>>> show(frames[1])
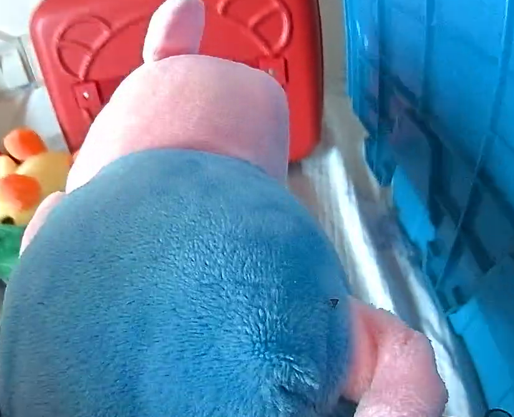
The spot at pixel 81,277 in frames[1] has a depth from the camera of 67 millimeters.
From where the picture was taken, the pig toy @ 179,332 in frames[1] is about 64 millimeters away.
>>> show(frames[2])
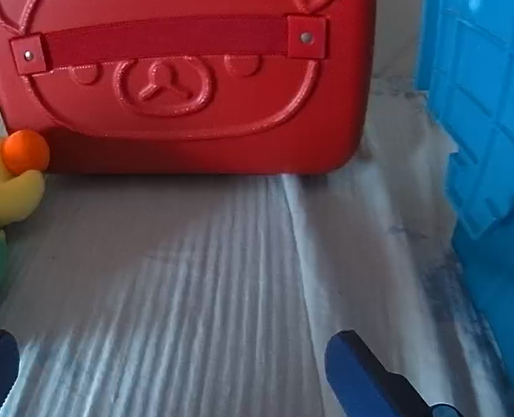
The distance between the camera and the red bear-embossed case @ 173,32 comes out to 216 millimeters.
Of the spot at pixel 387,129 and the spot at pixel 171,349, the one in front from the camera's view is the spot at pixel 171,349.
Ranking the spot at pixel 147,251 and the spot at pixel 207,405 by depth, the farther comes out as the spot at pixel 147,251.
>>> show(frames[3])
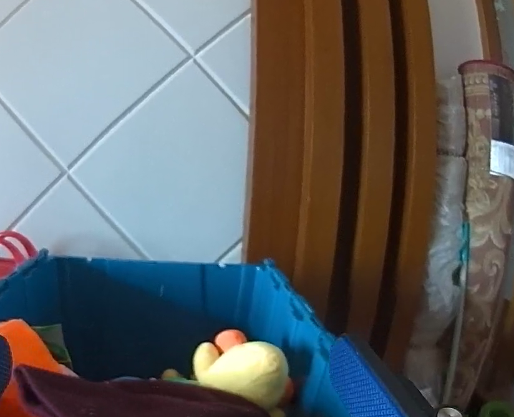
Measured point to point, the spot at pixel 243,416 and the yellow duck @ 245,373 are 74 millimeters apart.
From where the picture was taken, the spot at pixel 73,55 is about 816 millimeters away.
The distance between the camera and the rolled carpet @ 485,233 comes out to 973 millimeters.
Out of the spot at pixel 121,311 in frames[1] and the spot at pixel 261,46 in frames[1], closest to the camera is the spot at pixel 121,311 in frames[1].
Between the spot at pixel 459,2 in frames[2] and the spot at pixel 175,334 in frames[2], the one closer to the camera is the spot at pixel 459,2 in frames[2].
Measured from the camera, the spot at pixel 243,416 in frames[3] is 265 millimeters away.
